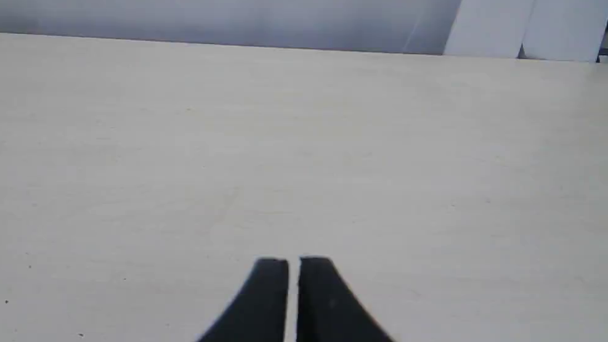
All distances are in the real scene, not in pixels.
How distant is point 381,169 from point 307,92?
15.0 centimetres

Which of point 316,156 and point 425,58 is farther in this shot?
point 425,58

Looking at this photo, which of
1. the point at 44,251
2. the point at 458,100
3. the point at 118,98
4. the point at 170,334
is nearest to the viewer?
the point at 170,334

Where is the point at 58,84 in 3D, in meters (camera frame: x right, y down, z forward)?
(-0.243, -0.086, 0.541)

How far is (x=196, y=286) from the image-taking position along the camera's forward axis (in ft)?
1.129

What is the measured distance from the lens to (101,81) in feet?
1.832

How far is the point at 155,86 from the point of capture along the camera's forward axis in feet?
1.841

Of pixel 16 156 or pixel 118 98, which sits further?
pixel 118 98

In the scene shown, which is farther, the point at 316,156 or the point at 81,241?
the point at 316,156

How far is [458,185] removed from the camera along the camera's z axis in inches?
18.62

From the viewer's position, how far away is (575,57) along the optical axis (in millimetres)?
745

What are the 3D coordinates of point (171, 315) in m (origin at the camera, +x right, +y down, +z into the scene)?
(-0.078, 0.085, 0.324)

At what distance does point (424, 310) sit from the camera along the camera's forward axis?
0.350 m

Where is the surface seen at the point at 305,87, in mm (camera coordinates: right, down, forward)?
(2, -90, 596)

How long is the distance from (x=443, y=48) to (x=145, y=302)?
551mm

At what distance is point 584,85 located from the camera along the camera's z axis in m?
0.682

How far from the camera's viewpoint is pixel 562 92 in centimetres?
65.7

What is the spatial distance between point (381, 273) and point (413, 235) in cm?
5.2

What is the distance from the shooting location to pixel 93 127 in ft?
1.589

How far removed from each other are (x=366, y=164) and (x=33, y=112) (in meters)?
0.302

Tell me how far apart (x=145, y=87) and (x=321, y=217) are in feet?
0.835

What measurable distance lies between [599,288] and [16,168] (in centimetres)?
43.4

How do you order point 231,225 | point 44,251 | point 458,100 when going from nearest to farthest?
point 44,251 < point 231,225 < point 458,100
